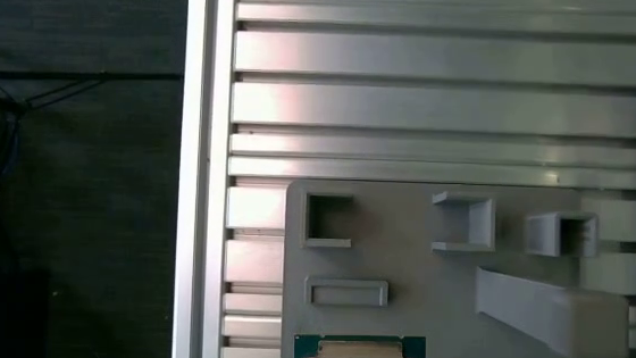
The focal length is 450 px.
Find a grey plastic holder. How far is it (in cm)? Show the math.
Position in the image: (332, 291)
Opposite edges: (304, 290), (388, 295)
Apparent size = √((388 - 304)² + (295 - 290)²) = 84 px
Real size ≈ 5.9 cm
Distance from the camera = focal length · real size / apparent size = 450 · 5.9 / 84 = 31.6 cm
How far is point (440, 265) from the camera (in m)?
0.330
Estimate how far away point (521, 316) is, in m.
0.255
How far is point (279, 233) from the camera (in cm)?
34.1
